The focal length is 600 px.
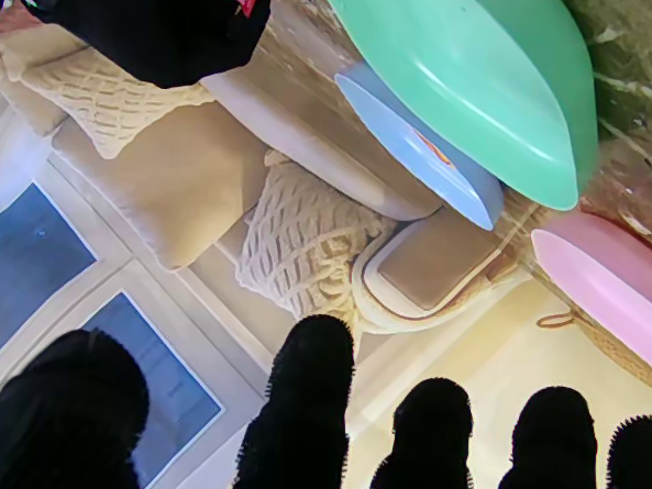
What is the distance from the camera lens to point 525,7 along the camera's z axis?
0.165m

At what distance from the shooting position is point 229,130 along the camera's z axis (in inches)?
33.01

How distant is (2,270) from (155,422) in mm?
333

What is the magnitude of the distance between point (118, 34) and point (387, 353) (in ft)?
1.348

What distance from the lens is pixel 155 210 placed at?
0.794 m

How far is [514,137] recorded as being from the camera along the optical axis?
0.851 feet

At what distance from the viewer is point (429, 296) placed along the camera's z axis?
64.3 cm

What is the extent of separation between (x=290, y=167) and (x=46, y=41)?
18.51 inches

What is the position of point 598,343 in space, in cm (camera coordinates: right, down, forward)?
(28.3, 10.3, 60.4)

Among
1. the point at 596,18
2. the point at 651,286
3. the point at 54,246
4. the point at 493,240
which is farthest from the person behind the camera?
the point at 54,246

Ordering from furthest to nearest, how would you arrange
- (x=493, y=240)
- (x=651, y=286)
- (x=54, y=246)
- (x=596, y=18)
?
(x=54, y=246), (x=493, y=240), (x=651, y=286), (x=596, y=18)

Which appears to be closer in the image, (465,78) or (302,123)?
(465,78)

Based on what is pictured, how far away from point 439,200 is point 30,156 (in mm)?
598

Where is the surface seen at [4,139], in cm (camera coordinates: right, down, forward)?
(-47.2, -15.2, 92.8)

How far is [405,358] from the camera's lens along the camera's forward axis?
640mm

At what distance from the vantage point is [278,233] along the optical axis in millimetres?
727

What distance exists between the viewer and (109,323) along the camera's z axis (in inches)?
28.95

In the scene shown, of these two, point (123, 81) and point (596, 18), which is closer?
point (596, 18)

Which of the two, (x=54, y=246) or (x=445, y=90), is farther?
(x=54, y=246)

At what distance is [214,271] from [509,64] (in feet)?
1.791

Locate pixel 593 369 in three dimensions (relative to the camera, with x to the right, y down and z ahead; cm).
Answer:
(28.0, 13.1, 60.7)

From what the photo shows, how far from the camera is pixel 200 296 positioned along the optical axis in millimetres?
716

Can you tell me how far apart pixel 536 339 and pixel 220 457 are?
1.188 ft
